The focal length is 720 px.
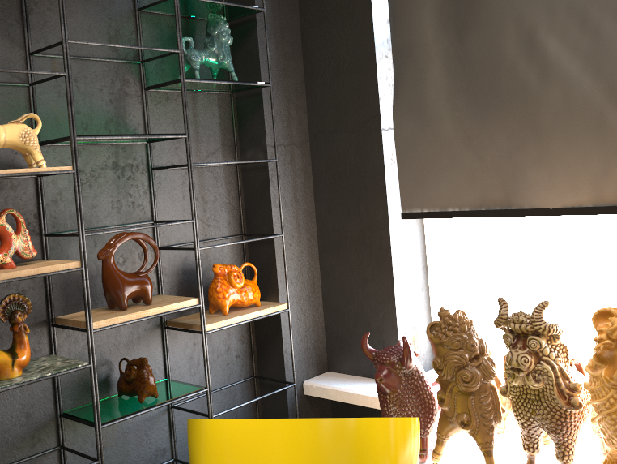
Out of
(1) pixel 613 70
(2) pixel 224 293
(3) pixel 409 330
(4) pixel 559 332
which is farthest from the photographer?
(3) pixel 409 330

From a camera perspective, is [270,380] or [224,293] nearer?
[224,293]

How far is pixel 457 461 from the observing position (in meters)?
2.46

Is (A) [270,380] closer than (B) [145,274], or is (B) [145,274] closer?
(B) [145,274]

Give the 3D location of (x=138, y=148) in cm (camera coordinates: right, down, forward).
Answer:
(-71, -35, 297)

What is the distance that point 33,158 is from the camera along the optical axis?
2410 millimetres

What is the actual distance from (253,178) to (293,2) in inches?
34.6

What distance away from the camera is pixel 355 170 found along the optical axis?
10.9 feet

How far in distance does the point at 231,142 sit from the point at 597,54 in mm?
1632

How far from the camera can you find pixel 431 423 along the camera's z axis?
2.48 metres

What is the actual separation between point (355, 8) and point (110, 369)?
1.88 meters

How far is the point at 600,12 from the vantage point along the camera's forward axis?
2.50m

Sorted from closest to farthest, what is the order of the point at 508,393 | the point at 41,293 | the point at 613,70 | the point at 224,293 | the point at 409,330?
the point at 508,393, the point at 613,70, the point at 41,293, the point at 224,293, the point at 409,330

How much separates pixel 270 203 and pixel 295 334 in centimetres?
63

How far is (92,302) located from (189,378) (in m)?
0.60

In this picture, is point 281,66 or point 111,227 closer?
point 111,227

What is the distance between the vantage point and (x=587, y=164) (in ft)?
8.50

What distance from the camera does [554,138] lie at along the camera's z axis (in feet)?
8.66

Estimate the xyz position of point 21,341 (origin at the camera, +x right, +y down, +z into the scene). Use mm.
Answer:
(-961, 366, 2420)

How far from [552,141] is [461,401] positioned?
3.35 ft

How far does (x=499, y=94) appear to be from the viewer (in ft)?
9.07

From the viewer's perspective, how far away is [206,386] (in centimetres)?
289

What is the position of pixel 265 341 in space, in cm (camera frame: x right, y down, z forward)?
(-20, 52, 342)
